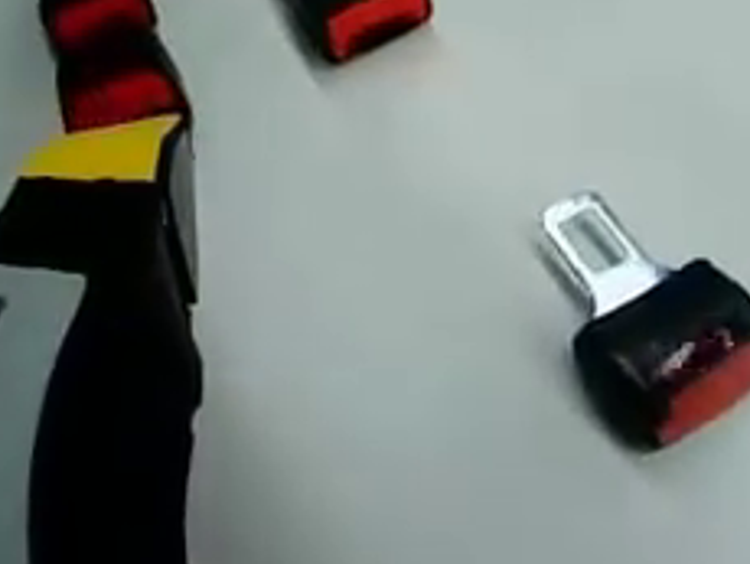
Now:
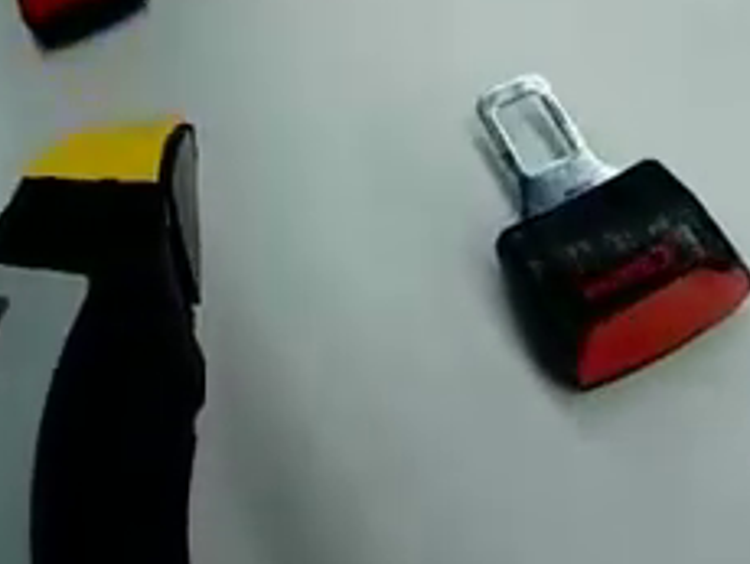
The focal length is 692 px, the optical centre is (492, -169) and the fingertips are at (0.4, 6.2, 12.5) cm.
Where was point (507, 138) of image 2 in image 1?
[569, 249]
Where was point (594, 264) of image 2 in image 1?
[656, 348]
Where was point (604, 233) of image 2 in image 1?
[663, 322]
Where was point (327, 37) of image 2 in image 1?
[383, 160]
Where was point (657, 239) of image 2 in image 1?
[708, 324]
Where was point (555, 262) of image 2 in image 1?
[624, 350]
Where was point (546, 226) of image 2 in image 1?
[614, 322]
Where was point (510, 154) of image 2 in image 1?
[573, 263]
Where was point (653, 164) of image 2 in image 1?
[703, 262]
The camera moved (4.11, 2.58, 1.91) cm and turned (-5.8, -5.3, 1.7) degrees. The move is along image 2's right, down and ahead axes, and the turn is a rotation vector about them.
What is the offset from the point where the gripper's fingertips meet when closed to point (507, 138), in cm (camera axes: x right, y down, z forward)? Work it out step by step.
Match in image 1: (569, 249)
Lens distortion: too large to triangulate
Estimated depth: about 18.2 cm
Right of the camera: about 0.4 cm
Down from the camera: about 8.7 cm
From the fingertips = (right, down, depth) - fingertips = (0.4, 8.7, 18.2) - (0.4, 6.2, 12.5) = (0.0, 2.5, 5.7) cm
Between the fingers? no
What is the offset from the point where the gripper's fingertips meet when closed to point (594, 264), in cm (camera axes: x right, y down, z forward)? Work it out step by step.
Match in image 1: (656, 348)
Lens distortion: too large to triangulate
Estimated depth: about 13.2 cm
Right of the camera: about 2.3 cm
Down from the camera: about 9.8 cm
From the fingertips = (right, down, depth) - fingertips = (2.3, 9.8, 13.2) - (0.4, 6.2, 12.5) = (1.9, 3.6, 0.7) cm
Between the fingers? no
